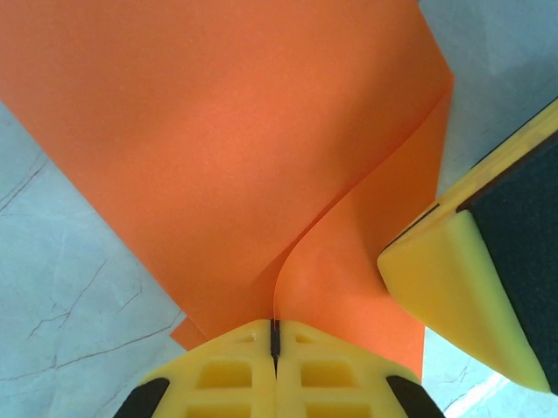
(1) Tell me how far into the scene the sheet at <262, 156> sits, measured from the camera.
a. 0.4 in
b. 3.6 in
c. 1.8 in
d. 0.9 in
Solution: b. 3.6 in
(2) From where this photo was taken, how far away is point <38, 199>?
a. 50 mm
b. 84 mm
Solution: b. 84 mm
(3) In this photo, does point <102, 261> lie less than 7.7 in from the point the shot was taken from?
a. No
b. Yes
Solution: b. Yes
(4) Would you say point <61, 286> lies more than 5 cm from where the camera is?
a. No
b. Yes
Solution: b. Yes
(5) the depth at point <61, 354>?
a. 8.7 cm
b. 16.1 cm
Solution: a. 8.7 cm
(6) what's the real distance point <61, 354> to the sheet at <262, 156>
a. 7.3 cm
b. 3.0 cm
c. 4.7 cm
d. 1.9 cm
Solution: a. 7.3 cm
